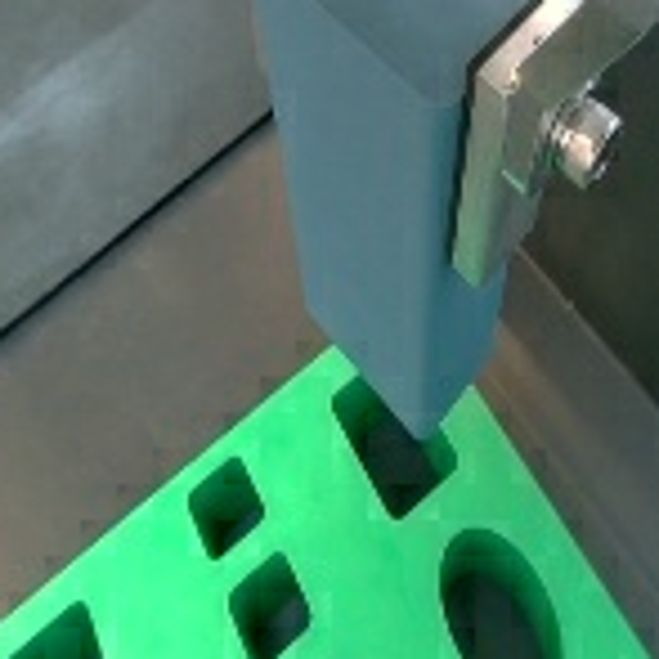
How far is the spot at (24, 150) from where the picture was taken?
40.8 cm
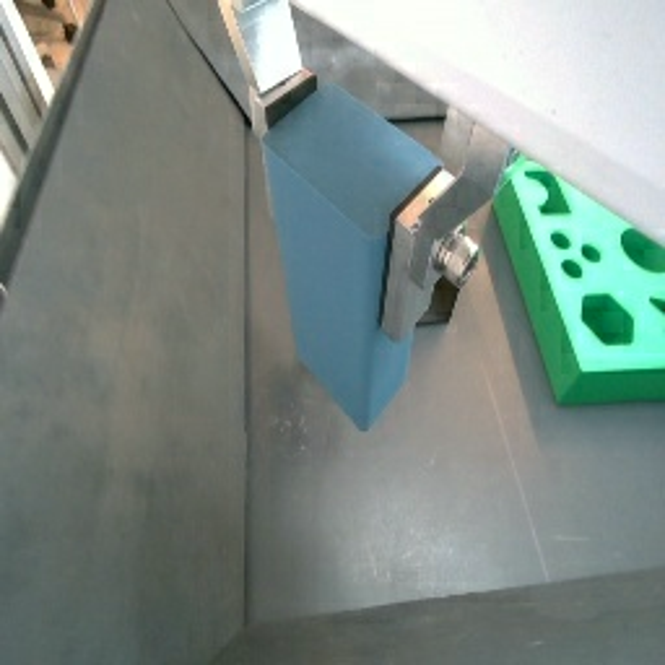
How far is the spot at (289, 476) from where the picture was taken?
37.3 cm
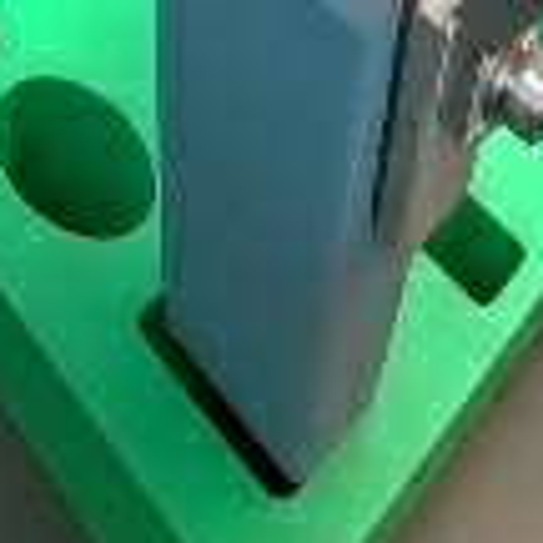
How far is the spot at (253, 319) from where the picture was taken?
16.0 cm
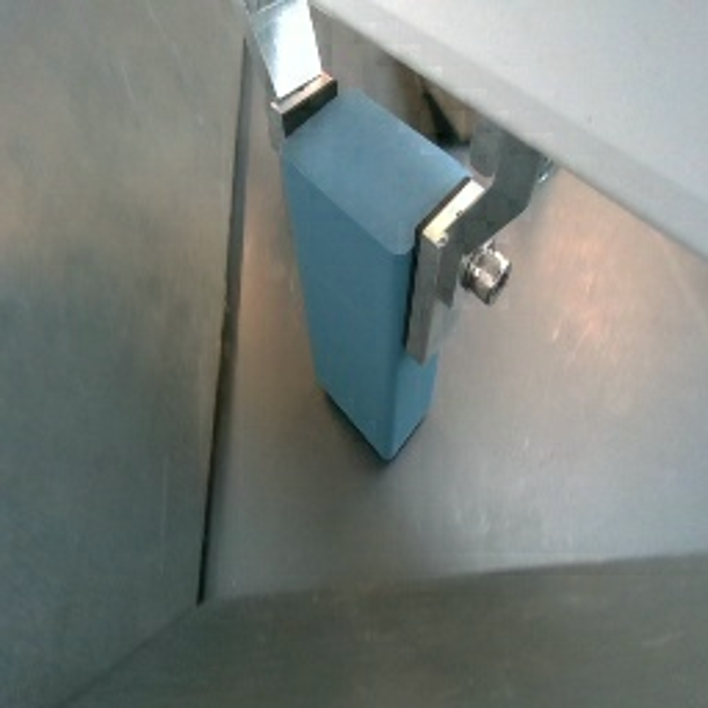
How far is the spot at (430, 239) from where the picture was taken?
10.9 cm
